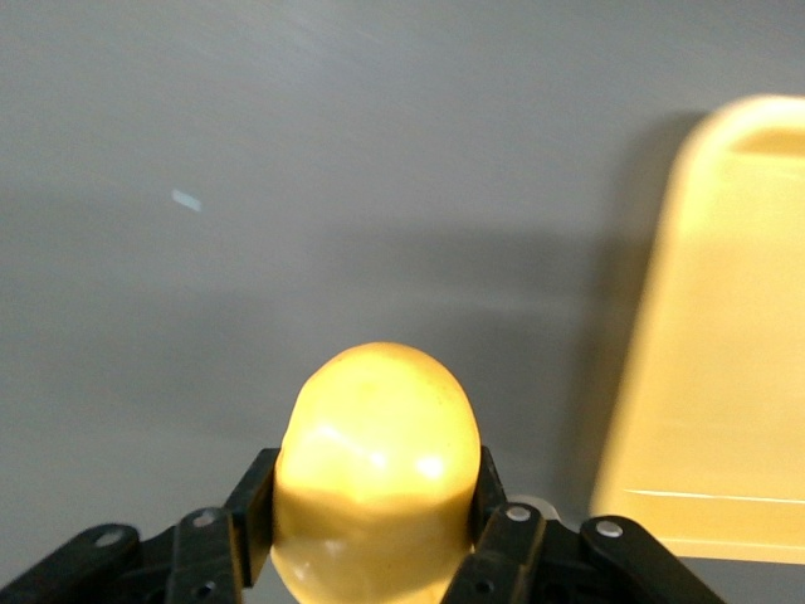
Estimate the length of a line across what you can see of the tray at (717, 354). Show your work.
Physical size ≈ 24.6 cm
Opposite edges: (696, 127), (696, 556)
Apparent size = 556 − 127 = 429 px
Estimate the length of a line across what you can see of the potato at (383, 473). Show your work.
Physical size ≈ 5.5 cm
Opposite edges: (274, 471), (477, 476)
Apparent size = √((477 − 274)² + (476 − 471)²) = 203 px
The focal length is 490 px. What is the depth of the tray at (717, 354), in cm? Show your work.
Distance = focal length × physical size / apparent size = 490 × 24.6 / 429 = 28.1 cm
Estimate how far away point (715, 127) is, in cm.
22.3
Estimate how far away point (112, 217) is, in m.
0.261
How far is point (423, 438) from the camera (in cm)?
11.9
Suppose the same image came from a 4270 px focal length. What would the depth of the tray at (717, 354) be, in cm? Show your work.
Distance = focal length × physical size / apparent size = 4270 × 24.6 / 429 = 244.9 cm
